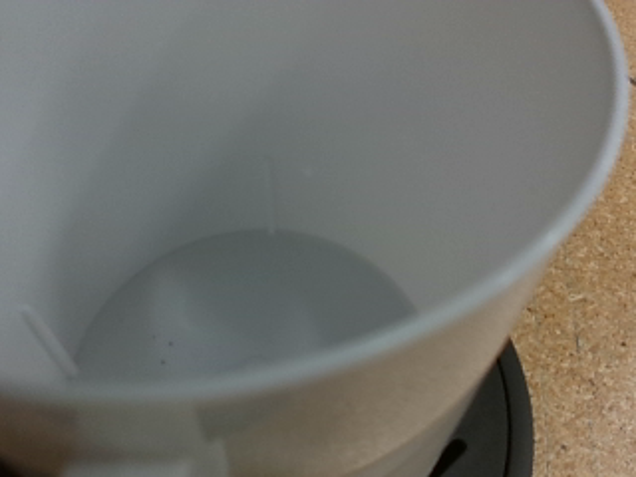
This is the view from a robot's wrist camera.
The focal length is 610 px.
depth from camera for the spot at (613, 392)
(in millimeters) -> 164 mm
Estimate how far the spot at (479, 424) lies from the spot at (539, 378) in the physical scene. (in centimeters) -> 4.9 cm
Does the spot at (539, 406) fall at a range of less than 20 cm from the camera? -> yes
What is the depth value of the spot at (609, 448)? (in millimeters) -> 154 mm
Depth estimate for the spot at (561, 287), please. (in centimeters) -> 18.7 cm
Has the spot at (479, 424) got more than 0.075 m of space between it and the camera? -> yes
